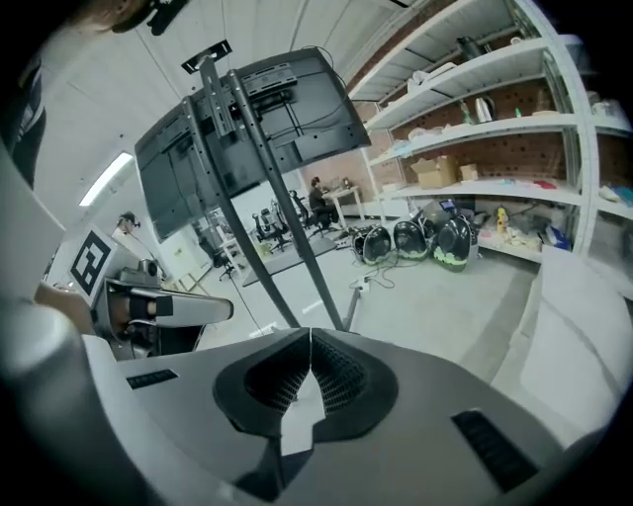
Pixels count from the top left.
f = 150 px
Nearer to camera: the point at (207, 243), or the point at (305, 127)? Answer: the point at (305, 127)
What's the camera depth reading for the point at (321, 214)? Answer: roughly 306.2 centimeters
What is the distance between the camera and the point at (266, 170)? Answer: roughly 47.7 centimeters
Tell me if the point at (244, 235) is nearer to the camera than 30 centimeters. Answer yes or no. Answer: no
